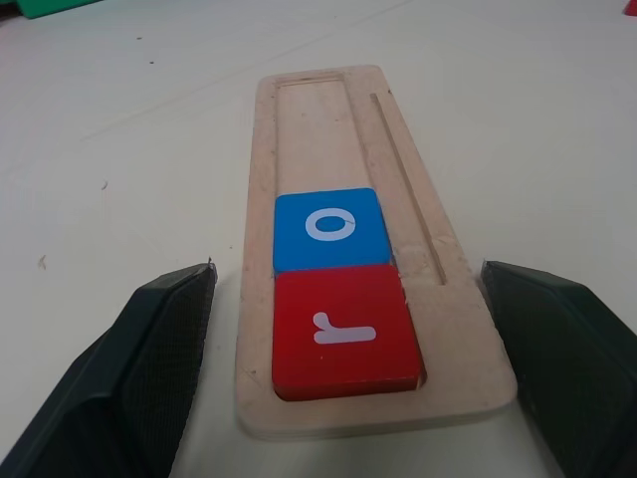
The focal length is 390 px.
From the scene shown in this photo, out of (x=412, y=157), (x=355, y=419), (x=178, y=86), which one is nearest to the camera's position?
(x=355, y=419)

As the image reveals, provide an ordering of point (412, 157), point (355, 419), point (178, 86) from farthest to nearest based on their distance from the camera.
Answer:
point (178, 86) → point (412, 157) → point (355, 419)

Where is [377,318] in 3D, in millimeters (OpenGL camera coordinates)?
(12, -18, -85)

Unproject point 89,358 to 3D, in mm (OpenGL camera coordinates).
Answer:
(-37, -19, -63)

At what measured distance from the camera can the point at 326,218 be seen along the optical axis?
0.360 feet

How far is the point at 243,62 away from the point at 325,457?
0.211 metres

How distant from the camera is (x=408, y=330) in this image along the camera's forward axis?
8.3 centimetres

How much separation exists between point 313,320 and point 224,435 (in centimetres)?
3.1

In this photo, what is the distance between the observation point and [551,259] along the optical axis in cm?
10.8

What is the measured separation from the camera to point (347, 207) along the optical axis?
112 millimetres

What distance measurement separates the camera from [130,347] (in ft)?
0.211

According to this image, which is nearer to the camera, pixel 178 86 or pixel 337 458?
pixel 337 458

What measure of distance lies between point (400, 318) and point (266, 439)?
38mm

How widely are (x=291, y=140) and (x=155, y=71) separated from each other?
129 millimetres

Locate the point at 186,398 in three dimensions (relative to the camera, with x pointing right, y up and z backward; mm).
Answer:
(-28, -34, -83)

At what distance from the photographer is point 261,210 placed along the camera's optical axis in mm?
121

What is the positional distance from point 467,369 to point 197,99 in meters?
0.177

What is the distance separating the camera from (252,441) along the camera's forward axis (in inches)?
3.24

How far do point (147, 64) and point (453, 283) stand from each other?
0.750ft

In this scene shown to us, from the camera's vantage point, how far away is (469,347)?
84 millimetres

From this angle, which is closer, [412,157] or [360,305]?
[360,305]

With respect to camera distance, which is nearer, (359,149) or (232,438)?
(232,438)

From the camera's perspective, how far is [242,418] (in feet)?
0.253
